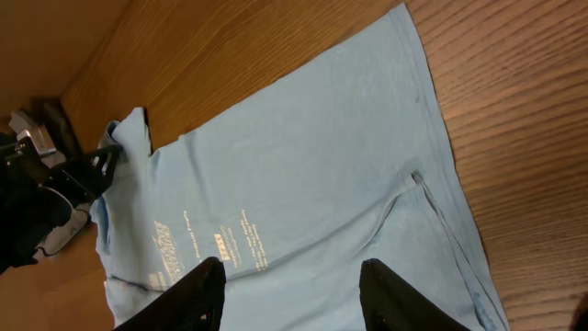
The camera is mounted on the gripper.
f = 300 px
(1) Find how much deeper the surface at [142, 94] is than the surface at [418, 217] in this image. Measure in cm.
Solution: 20.2 centimetres
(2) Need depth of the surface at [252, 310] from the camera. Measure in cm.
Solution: 41.4 centimetres
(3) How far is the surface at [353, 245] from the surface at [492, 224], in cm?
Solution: 13.2 centimetres
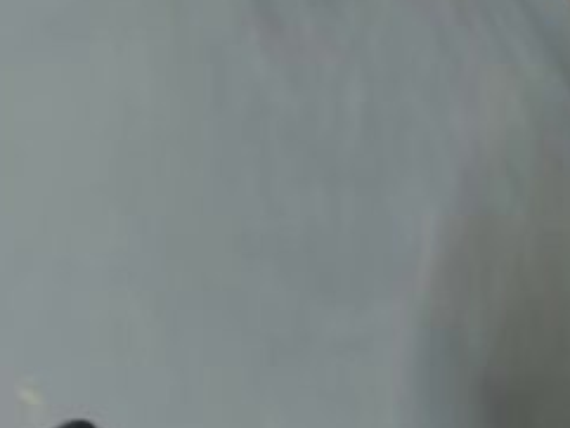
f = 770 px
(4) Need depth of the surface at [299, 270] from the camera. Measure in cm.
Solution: 20.0 centimetres
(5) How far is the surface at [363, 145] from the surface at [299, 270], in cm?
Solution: 3.8 centimetres
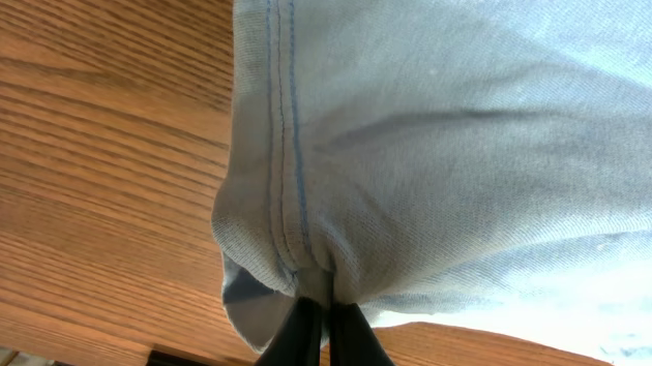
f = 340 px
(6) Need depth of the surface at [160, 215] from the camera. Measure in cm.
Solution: 17.3 centimetres
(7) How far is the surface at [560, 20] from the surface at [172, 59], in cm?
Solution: 13.6 centimetres
